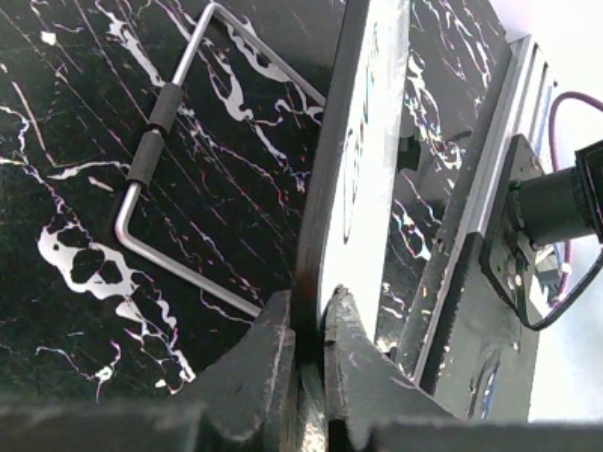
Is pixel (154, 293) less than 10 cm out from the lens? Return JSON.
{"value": false}

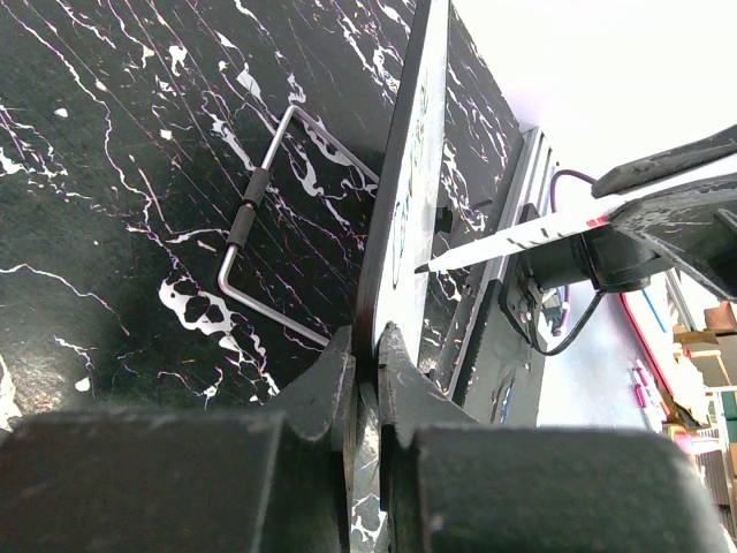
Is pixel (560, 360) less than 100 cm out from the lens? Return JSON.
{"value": true}

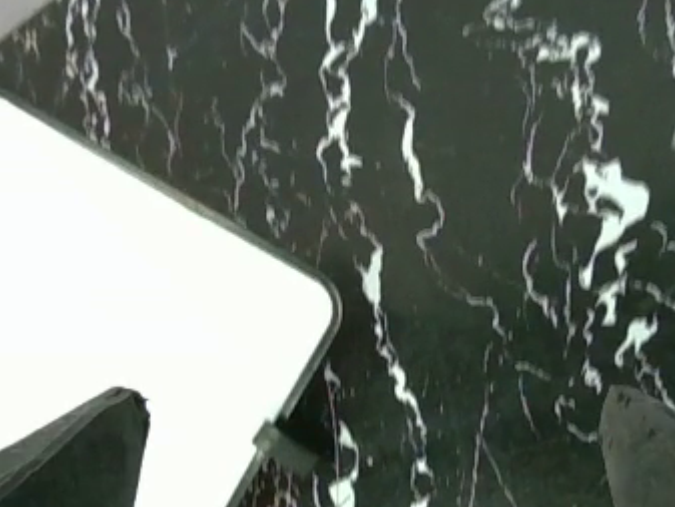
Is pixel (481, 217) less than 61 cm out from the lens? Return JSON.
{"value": true}

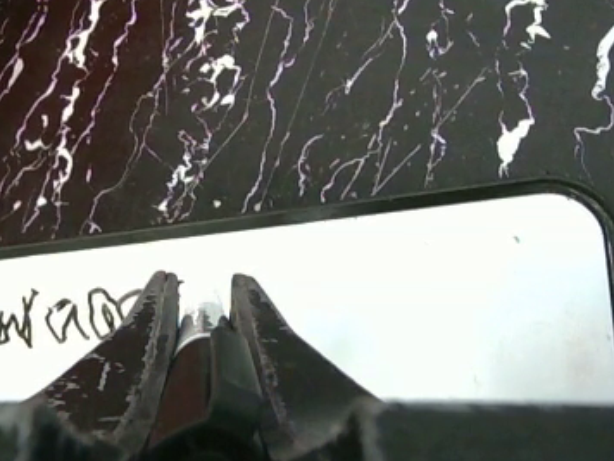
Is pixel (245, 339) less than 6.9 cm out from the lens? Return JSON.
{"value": false}

